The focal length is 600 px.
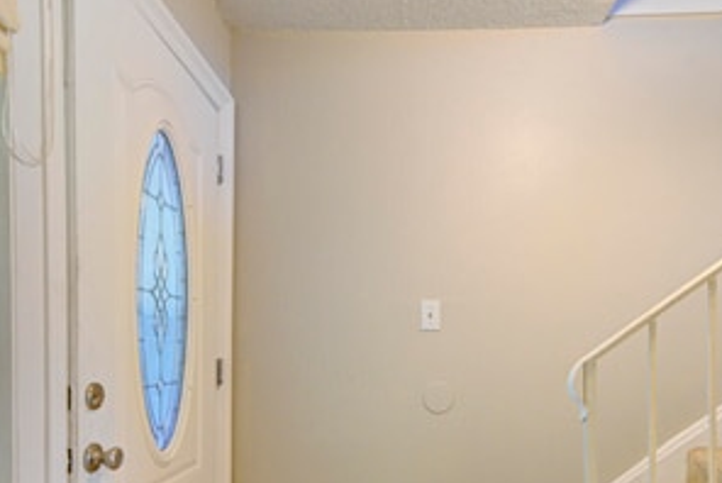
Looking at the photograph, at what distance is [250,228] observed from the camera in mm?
2419

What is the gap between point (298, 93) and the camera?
2.49 m

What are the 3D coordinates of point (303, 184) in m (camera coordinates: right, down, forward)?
(-0.21, -0.20, 2.44)

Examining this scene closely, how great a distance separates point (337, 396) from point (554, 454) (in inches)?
34.1

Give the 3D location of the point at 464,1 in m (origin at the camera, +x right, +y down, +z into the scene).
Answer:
(0.38, -0.80, 2.25)

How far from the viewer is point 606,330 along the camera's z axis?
221cm

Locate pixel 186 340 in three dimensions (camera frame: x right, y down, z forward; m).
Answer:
(-0.55, 0.33, 1.98)

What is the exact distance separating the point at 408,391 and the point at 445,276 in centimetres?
46

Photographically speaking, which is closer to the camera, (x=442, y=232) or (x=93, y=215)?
(x=93, y=215)

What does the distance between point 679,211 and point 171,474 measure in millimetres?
2021

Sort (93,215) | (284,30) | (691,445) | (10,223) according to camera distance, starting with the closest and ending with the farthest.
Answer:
1. (10,223)
2. (93,215)
3. (691,445)
4. (284,30)

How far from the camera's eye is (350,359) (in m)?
2.31

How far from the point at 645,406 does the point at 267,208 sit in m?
1.63

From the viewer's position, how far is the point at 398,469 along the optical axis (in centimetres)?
222

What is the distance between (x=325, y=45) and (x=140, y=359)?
1446 millimetres

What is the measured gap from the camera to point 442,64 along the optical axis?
96.3 inches

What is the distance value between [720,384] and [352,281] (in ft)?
4.81

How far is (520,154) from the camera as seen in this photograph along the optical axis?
2.37 metres

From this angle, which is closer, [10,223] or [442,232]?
[10,223]

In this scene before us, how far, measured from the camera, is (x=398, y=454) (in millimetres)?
2228

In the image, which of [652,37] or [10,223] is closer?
[10,223]

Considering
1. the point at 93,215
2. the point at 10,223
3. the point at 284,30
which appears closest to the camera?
the point at 10,223

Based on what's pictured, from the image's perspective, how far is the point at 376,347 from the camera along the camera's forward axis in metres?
2.31
